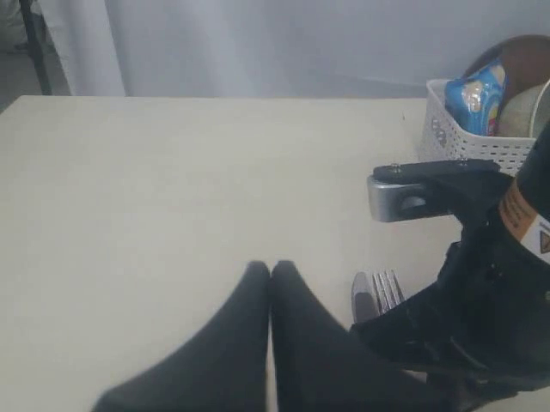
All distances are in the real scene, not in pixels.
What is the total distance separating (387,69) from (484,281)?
66.4 centimetres

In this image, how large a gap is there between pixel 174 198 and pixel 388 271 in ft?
0.76

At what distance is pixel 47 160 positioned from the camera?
508mm

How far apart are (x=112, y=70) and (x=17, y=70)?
0.39 m

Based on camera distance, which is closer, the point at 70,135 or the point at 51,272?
the point at 51,272

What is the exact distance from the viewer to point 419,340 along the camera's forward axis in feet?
0.68

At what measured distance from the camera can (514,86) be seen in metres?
0.43

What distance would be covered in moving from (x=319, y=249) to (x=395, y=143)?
0.24 m

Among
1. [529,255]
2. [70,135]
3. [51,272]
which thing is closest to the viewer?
[529,255]

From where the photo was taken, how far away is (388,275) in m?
0.36

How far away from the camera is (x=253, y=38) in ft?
2.44

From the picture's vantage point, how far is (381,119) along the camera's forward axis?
626mm

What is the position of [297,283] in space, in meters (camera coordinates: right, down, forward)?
(0.006, 0.022, 0.097)

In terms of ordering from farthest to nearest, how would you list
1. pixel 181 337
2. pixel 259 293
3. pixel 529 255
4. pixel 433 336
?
pixel 181 337 → pixel 433 336 → pixel 529 255 → pixel 259 293

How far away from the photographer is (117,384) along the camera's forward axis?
0.918 ft

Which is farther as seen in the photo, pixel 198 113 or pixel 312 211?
pixel 198 113

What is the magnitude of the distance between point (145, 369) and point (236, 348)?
253mm

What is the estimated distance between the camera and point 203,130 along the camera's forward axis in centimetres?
58.3

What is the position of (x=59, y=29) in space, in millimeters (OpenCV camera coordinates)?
(-389, -287, 778)

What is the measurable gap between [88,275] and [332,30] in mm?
574

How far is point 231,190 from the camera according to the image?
46.5 cm

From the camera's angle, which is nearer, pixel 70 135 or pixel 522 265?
pixel 522 265

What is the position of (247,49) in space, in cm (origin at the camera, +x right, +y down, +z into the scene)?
(-4.5, -24.6, 75.6)
